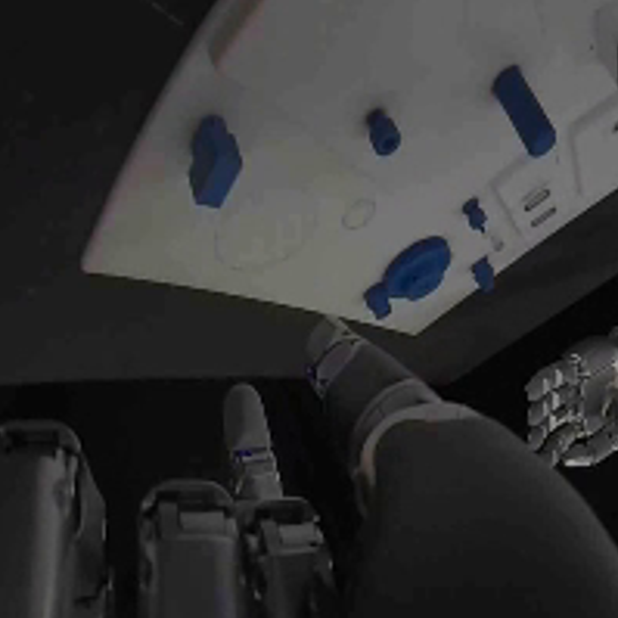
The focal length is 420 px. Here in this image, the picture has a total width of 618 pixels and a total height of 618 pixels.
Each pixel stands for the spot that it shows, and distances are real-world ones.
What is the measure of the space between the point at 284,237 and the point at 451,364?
549 mm

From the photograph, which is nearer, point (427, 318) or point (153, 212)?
point (153, 212)

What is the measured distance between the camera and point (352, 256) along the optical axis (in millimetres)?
309

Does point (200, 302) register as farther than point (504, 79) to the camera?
Yes

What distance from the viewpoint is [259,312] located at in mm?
323

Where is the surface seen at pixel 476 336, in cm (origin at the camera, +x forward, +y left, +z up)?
(63.6, -26.3, -2.7)

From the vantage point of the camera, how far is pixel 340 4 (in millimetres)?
147

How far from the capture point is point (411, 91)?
19.0cm

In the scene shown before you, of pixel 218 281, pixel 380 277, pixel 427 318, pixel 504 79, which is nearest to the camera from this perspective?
pixel 504 79

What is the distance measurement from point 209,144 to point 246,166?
0.122 feet

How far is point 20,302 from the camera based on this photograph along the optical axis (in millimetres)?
203

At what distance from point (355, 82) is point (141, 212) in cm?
10.7

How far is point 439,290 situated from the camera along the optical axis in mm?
427

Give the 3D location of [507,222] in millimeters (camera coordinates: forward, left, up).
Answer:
(356, -174, 70)

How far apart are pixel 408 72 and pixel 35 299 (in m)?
0.205

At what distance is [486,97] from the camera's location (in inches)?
8.13

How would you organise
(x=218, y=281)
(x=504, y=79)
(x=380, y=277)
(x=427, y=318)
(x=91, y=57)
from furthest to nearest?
(x=427, y=318) > (x=380, y=277) > (x=218, y=281) > (x=504, y=79) > (x=91, y=57)

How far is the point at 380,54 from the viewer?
0.170 metres

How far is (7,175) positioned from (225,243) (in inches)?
4.69

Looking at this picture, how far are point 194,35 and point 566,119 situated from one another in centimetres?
24.3

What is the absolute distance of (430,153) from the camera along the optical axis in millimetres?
231

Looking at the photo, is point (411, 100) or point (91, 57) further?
point (411, 100)

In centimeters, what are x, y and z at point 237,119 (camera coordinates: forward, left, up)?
(18.2, 3.1, 6.7)
